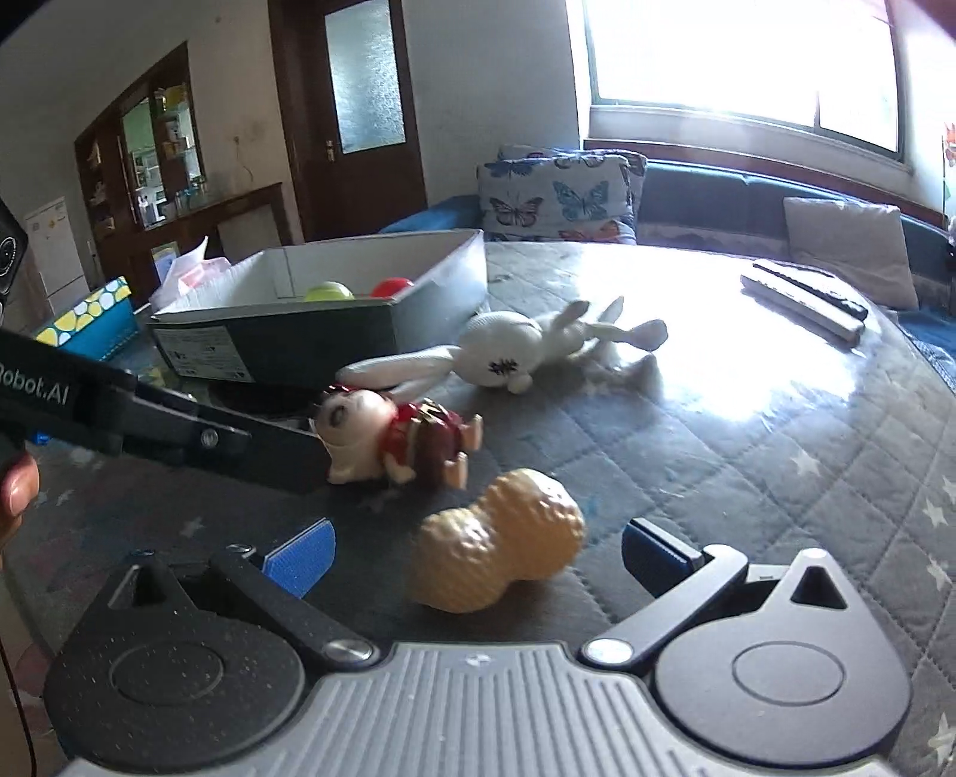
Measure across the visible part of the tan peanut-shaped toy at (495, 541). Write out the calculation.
Real span ≈ 7.3 cm
Endpoints: (407, 586), (575, 502)
Apparent span = √((575 - 407)² + (586 - 502)²) = 188 px
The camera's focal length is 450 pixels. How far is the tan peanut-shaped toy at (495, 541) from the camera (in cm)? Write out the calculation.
Distance from the camera = focal length · real span / apparent span = 450 · 7.3 / 188 = 17.5 cm
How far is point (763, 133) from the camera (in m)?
1.689
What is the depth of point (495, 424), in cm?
27.2
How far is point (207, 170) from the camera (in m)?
2.285
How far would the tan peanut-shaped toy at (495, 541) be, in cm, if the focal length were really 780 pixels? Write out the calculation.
Distance from the camera = focal length · real span / apparent span = 780 · 7.3 / 188 = 30.3 cm
